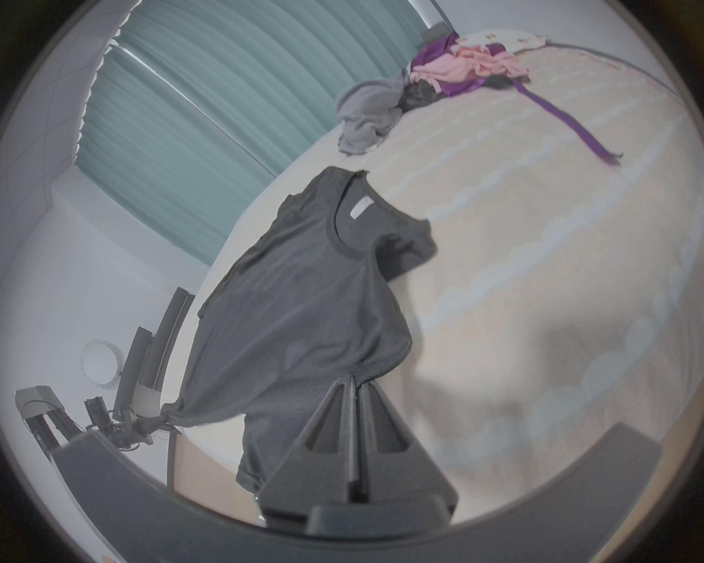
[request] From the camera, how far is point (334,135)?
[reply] About 75.3cm.
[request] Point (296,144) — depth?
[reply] About 132.4cm.
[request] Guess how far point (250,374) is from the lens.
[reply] About 17.2cm.
